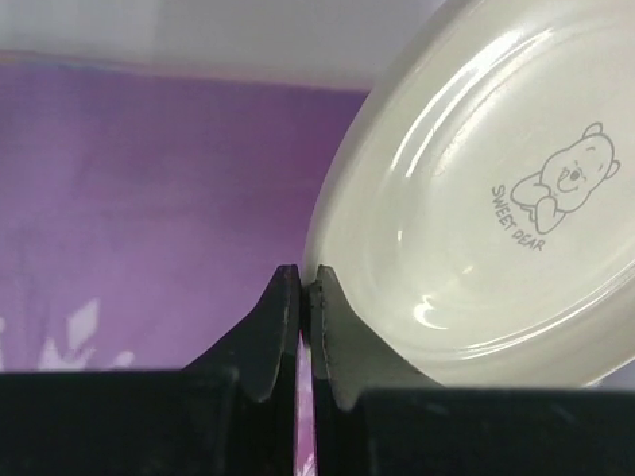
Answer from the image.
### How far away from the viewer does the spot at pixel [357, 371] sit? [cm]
That's 7.8 centimeters.

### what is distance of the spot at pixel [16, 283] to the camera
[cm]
16.9 centimeters or so.

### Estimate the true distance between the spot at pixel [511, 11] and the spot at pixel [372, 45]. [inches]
I get 4.0 inches.

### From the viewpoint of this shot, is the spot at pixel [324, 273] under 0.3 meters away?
Yes

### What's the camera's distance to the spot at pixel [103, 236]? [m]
0.180 meters.

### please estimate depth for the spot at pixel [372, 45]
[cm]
Maybe 22.6 centimeters.

